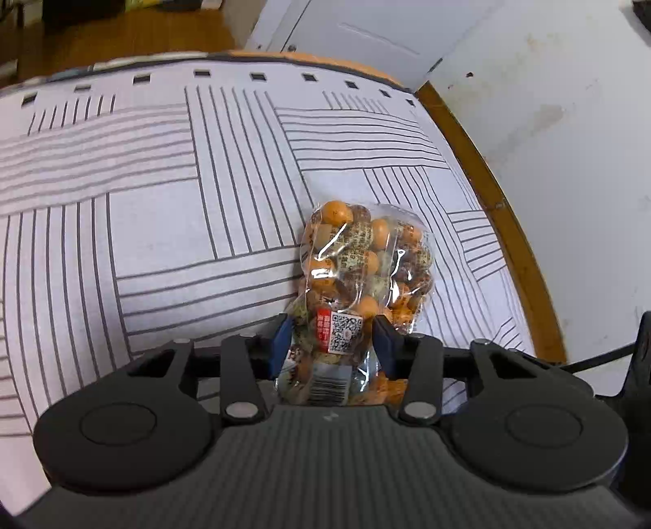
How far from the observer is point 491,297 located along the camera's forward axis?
0.259 metres

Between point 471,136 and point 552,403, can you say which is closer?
point 552,403

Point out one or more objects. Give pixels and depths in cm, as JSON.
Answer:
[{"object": "striped tablecloth", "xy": [154, 227], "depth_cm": 14.6}]

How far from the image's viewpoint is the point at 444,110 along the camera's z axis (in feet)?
4.553

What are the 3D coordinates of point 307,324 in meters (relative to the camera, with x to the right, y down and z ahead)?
(-0.010, 0.033, 0.137)

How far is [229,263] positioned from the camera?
0.159 metres

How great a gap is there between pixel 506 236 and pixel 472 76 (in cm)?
81.1

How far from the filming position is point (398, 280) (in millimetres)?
160

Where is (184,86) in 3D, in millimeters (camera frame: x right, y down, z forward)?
(-116, -134, 197)

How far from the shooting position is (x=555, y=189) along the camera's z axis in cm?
104.0

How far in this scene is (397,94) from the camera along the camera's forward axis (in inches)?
13.76

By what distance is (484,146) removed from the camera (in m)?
1.281

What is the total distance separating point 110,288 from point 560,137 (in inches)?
58.18

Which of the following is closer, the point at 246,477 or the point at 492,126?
the point at 246,477

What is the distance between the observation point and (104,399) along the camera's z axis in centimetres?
5.2

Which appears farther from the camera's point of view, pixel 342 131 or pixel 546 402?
pixel 342 131

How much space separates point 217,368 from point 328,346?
5.5cm

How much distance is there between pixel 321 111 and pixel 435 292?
0.600 ft
